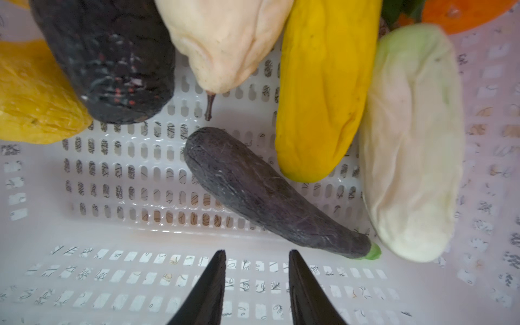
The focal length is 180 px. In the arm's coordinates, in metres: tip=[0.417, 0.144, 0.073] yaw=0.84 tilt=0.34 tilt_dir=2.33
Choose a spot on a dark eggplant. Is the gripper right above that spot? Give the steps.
Dark eggplant: pixel (267, 196)
Going straight down, the gripper lands at: (253, 214)
Error right in the picture ~ 0.008 m
Error up in the picture ~ 0.026 m
Picture right, in the arm's axes = (cos(yaw), sin(yaw)) = (cos(0.84), sin(0.84)) = (0.667, 0.745)
Picture up, in the arm's axes = (-sin(yaw), cos(yaw)) = (-0.745, 0.667)
Move = error right * picture right + error up * picture up = 0.008 * (0.667, 0.745) + 0.026 * (-0.745, 0.667) = (-0.014, 0.023) m
Goal = tip + move = (0.417, 0.144) + (-0.014, 0.023) = (0.403, 0.167) m
Distance to move = sqrt((-0.014)**2 + 0.023**2) = 0.027 m
Lined up (within 0.02 m)? 0.027 >= 0.02, so no
